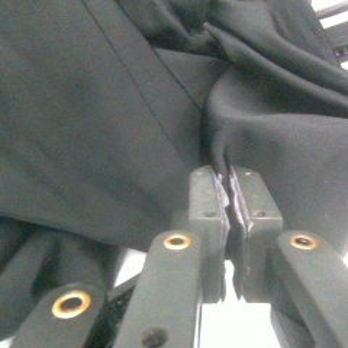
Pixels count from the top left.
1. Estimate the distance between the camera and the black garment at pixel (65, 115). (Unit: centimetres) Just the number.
10.2
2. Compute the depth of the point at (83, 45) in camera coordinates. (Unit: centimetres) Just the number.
10.1
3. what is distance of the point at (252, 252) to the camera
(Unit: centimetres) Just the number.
7.4
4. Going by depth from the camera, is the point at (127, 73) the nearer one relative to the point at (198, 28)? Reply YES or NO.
YES
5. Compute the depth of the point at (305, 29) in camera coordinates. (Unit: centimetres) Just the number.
14.5
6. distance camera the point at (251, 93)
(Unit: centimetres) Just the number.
13.2
